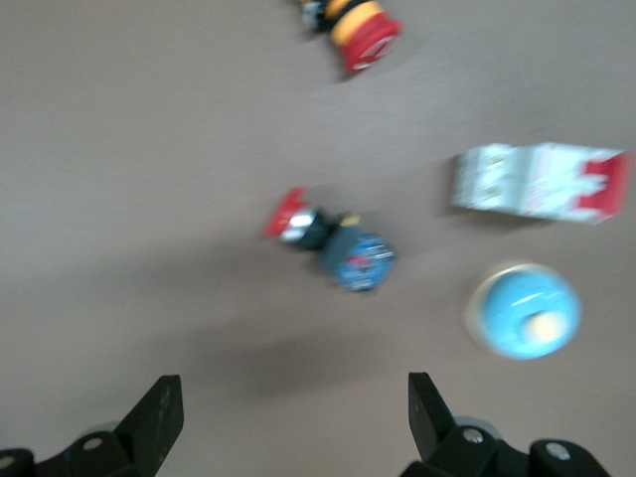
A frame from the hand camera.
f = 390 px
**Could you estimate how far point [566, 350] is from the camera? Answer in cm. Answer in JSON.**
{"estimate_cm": 28.0}

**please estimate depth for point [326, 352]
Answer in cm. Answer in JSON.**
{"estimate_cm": 27.8}

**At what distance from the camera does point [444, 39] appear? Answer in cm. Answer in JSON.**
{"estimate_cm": 24.6}

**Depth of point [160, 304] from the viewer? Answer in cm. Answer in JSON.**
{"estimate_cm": 27.1}

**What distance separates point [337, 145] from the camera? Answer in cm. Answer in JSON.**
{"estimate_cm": 25.6}

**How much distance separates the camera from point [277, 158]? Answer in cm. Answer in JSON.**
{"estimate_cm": 25.7}

